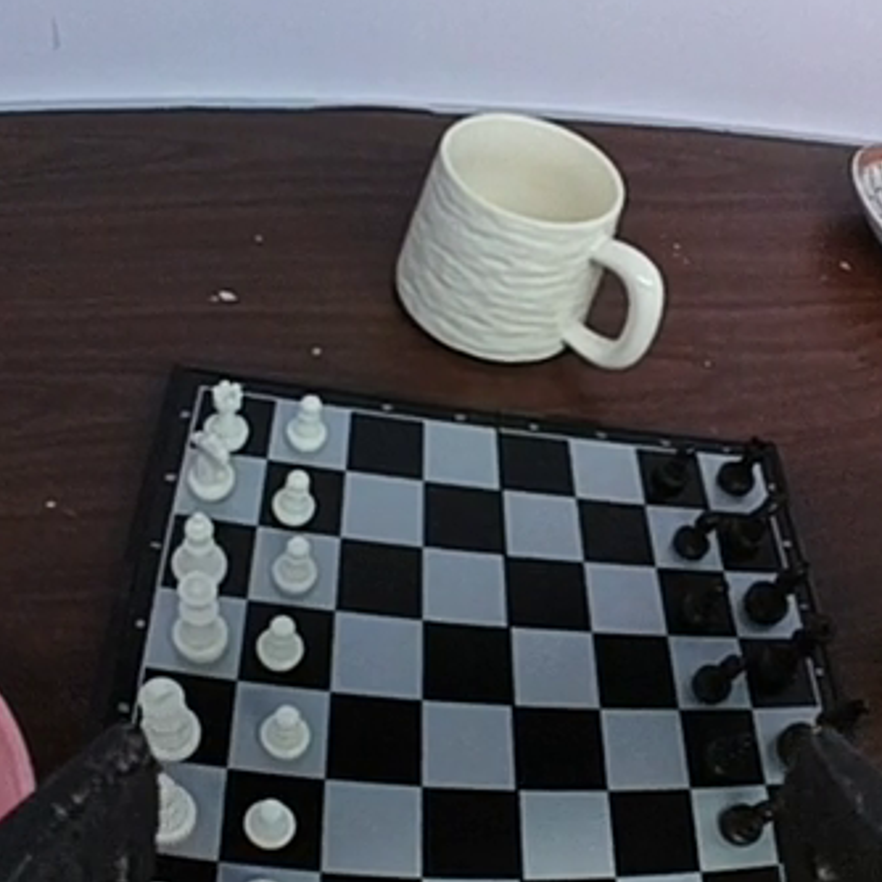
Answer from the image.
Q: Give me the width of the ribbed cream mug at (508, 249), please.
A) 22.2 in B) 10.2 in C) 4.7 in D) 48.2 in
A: C)
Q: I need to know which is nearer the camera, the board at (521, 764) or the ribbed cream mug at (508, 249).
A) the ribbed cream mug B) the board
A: B)
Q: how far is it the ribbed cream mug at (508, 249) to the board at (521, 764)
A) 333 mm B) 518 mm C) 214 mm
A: C)
